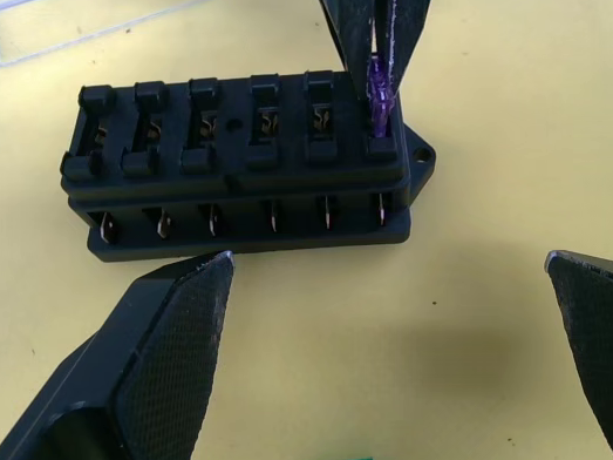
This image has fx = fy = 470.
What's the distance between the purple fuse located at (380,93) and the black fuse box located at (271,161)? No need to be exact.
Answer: 3cm
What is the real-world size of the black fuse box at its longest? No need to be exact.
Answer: 10cm
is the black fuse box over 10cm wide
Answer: no
